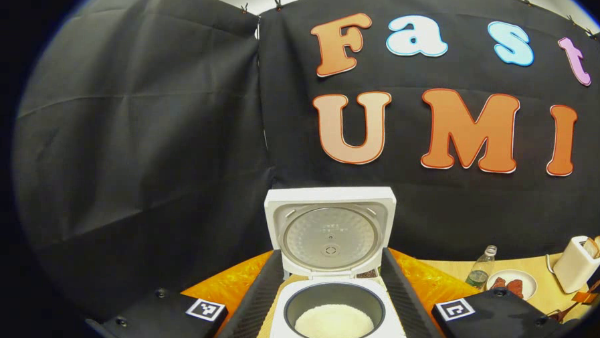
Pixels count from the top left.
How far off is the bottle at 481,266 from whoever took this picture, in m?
0.330
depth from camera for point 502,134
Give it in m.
0.477
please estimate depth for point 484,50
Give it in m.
0.442
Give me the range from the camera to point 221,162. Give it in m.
0.860
